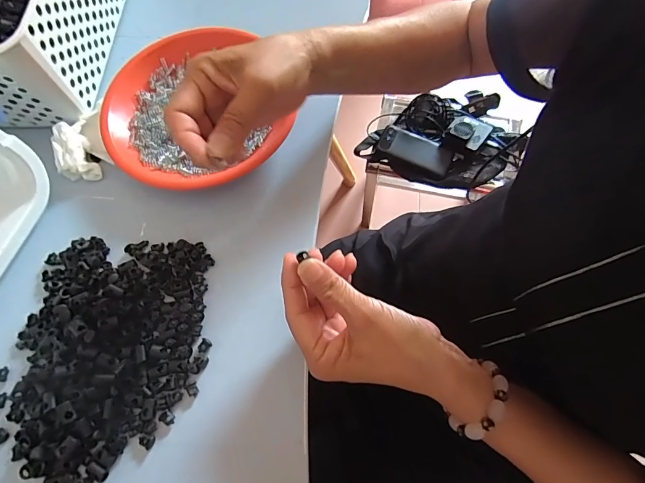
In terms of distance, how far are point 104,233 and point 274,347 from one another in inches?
7.84

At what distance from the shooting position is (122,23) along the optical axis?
44.8cm

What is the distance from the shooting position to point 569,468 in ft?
0.834

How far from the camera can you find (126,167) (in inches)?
14.17

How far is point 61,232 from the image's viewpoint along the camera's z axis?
13.98 inches

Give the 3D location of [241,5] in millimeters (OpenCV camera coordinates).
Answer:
(-115, -335, 532)

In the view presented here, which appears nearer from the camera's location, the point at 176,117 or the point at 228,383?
the point at 176,117

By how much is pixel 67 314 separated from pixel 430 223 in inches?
16.44

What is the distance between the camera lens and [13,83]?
1.090 feet

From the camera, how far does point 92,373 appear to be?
28.3 centimetres

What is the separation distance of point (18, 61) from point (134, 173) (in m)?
0.122

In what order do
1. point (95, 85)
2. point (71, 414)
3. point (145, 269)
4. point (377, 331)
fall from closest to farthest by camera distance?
point (377, 331)
point (71, 414)
point (145, 269)
point (95, 85)

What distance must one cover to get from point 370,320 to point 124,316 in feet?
0.684

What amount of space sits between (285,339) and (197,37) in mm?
337

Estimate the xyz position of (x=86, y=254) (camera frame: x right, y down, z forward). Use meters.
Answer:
(-0.214, 0.011, 0.341)

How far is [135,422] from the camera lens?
28.7 centimetres

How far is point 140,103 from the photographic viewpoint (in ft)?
1.310

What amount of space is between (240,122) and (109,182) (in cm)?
20.0

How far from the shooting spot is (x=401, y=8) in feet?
4.476

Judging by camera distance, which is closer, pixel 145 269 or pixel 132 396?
pixel 132 396

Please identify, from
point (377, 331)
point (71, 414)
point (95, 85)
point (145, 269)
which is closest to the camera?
point (377, 331)

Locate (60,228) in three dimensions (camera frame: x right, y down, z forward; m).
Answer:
(-0.250, -0.013, 0.357)
